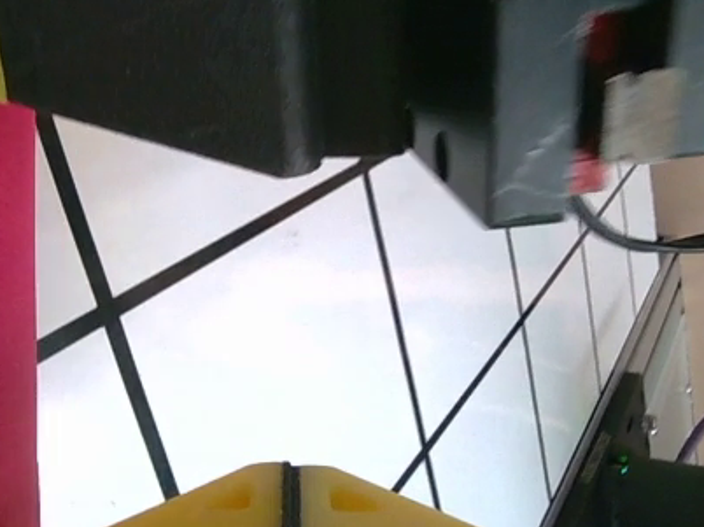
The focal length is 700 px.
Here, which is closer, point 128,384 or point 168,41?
point 168,41

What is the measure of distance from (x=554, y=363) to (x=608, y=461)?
86mm

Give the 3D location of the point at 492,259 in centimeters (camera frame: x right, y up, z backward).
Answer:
(5.7, 0.2, -29.0)

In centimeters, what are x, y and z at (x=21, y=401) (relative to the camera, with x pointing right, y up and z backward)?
(-5.7, -2.4, -11.4)

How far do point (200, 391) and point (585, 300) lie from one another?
0.30 metres

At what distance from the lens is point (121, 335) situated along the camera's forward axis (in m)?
0.13

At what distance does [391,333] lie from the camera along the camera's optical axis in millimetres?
221

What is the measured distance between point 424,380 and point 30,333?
15.1 cm

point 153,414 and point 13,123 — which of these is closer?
point 13,123

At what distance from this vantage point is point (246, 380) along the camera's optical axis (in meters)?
0.16

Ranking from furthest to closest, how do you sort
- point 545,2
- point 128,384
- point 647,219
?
point 647,219 → point 128,384 → point 545,2

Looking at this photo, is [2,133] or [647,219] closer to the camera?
[2,133]

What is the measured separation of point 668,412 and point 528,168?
0.57 metres

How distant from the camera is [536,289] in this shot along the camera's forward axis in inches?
13.16

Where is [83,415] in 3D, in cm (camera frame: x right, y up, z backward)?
(-5.0, -2.9, -12.6)

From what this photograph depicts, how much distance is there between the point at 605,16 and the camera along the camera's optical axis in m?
0.07

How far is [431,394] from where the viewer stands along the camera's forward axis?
0.802 feet

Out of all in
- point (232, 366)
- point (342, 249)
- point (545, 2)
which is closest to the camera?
point (545, 2)

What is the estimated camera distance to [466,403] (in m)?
0.27

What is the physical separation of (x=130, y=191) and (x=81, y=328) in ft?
0.10

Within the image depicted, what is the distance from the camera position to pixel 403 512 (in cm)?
7.7

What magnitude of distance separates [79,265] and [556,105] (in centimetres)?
9.1

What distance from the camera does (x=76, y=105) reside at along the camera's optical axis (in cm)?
7.3
